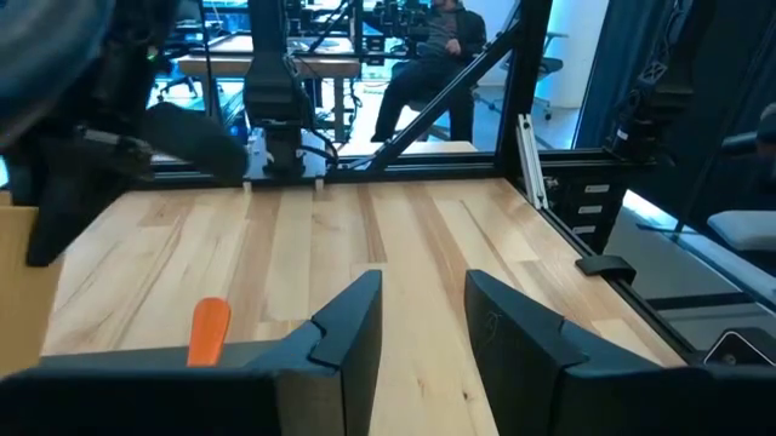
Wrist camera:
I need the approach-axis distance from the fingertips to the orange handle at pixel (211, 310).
8.4 cm.
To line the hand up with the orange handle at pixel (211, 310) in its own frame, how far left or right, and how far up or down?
Move 10.6 cm to the left and 6.1 cm down.
